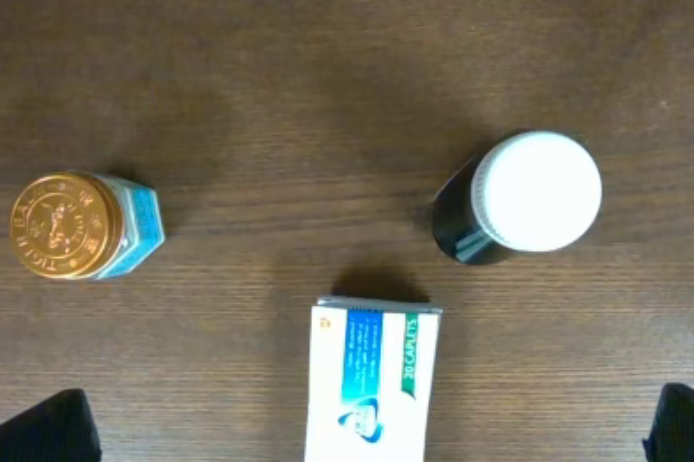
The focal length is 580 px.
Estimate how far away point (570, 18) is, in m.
0.250
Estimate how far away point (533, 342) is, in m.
0.250
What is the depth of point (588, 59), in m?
0.249
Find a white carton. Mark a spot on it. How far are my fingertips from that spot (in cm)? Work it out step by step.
Where the fingertips would meet: pixel (373, 419), depth ≈ 9.5 cm
White carton: pixel (370, 335), depth ≈ 22.1 cm
Ahead = object depth − fingertip depth = 22.1 − 9.5 = 12.6 cm
Right of the fingertips ≈ -0.2 cm
Down from the fingertips ≈ 1.2 cm
Distance = √(ahead² + right² + down²) = √(12.6² + (-0.2)² + 1.2²) = 12.7 cm
